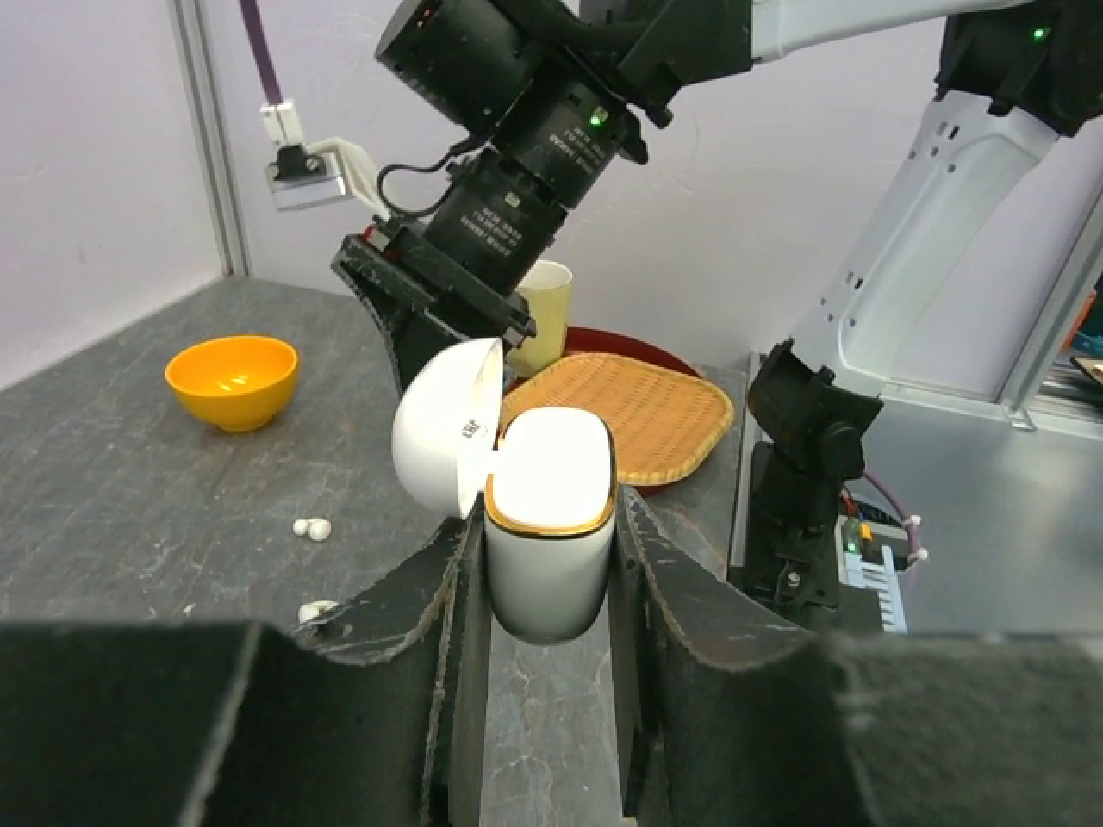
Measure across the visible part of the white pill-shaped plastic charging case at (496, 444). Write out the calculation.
Actual size ≈ 5.1 cm
Endpoints: (435, 359), (603, 595)
Size in the image = √((603 − 435)² + (595 − 359)²) = 290 px
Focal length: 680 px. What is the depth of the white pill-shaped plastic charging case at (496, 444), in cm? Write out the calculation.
Depth = focal length × actual size ÷ size in the image = 680 × 5.1 ÷ 290 = 12.0 cm
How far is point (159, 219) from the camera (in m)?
0.832
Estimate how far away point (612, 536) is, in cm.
12.1
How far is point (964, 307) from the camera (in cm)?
73.6
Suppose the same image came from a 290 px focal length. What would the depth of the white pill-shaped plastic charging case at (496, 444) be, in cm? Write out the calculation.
Depth = focal length × actual size ÷ size in the image = 290 × 5.1 ÷ 290 = 5.1 cm
